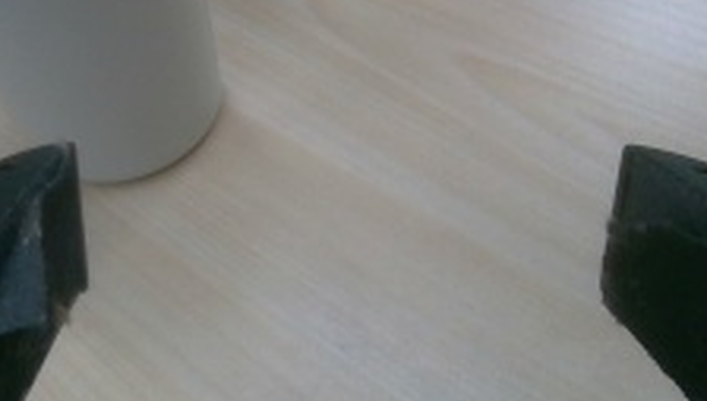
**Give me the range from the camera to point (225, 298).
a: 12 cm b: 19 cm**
b

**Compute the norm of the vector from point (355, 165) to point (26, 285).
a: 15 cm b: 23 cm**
a

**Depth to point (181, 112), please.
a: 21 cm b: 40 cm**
a

